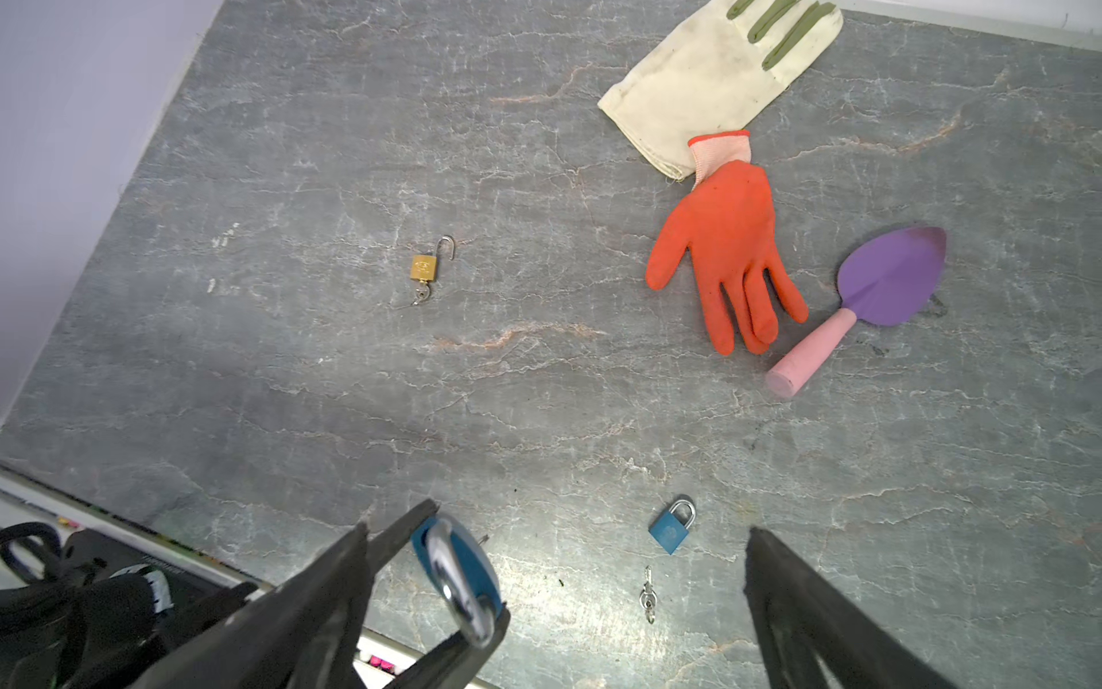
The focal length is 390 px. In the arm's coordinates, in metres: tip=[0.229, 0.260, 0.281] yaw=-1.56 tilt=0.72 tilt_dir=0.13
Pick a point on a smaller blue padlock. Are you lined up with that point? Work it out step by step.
Smaller blue padlock: at (671, 529)
Where the gripper would land if lowered straight down: (584, 467)
Gap right in the image ≈ 0.072 m
Gap up in the image ≈ -0.047 m
Image right, in the arm's axes = (cos(yaw), sin(yaw)) = (cos(-1.56), sin(-1.56)) = (0.011, -1.000)
Image up, in the arm's axes = (-sin(yaw), cos(yaw)) = (1.000, 0.011)
Move = gap right × image right + gap up × image up = 0.072 × (0.011, -1.000) + (-0.047) × (1.000, 0.011) = (-0.046, -0.073) m
Goal = tip + move = (0.229, 0.260) + (-0.046, -0.073) = (0.183, 0.187) m
Distance to move = √((-0.046)² + (-0.073)²) = 0.086 m
Lined up (within 0.02 m)? 0.086 ≥ 0.02, so no
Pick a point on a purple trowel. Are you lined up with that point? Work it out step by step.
Purple trowel: at (889, 274)
Where the gripper would land if lowered straight down: (584, 467)
Gap right in the image ≈ 0.284 m
Gap up in the image ≈ 0.158 m
Image right, in the arm's axes = (cos(yaw), sin(yaw)) = (cos(-1.56), sin(-1.56)) = (0.011, -1.000)
Image up, in the arm's axes = (-sin(yaw), cos(yaw)) = (1.000, 0.011)
Move = gap right × image right + gap up × image up = 0.284 × (0.011, -1.000) + 0.158 × (1.000, 0.011) = (0.161, -0.282) m
Goal = tip + move = (0.229, 0.260) + (0.161, -0.282) = (0.390, -0.022) m
Distance to move = √(0.161² + (-0.282)²) = 0.325 m
Lined up (within 0.02 m)? 0.325 ≥ 0.02, so no
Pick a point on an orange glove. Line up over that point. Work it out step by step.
Orange glove: at (721, 223)
Where the gripper would land if lowered straight down: (584, 467)
Gap right in the image ≈ 0.134 m
Gap up in the image ≈ 0.207 m
Image right, in the arm's axes = (cos(yaw), sin(yaw)) = (cos(-1.56), sin(-1.56)) = (0.011, -1.000)
Image up, in the arm's axes = (-sin(yaw), cos(yaw)) = (1.000, 0.011)
Move = gap right × image right + gap up × image up = 0.134 × (0.011, -1.000) + 0.207 × (1.000, 0.011) = (0.208, -0.132) m
Goal = tip + move = (0.229, 0.260) + (0.208, -0.132) = (0.437, 0.128) m
Distance to move = √(0.208² + (-0.132)²) = 0.246 m
Lined up before the move (within 0.02 m)? 0.246 ≥ 0.02, so no
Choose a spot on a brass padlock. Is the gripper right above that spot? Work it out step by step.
Brass padlock: at (422, 271)
Where the gripper would land if lowered straight down: (584, 467)
Gap right in the image ≈ -0.161 m
Gap up in the image ≈ 0.181 m
Image right, in the arm's axes = (cos(yaw), sin(yaw)) = (cos(-1.56), sin(-1.56)) = (0.011, -1.000)
Image up, in the arm's axes = (-sin(yaw), cos(yaw)) = (1.000, 0.011)
Move = gap right × image right + gap up × image up = -0.161 × (0.011, -1.000) + 0.181 × (1.000, 0.011) = (0.179, 0.163) m
Goal = tip + move = (0.229, 0.260) + (0.179, 0.163) = (0.408, 0.423) m
Distance to move = √(0.179² + 0.163²) = 0.242 m
Lined up (within 0.02 m)? 0.242 ≥ 0.02, so no
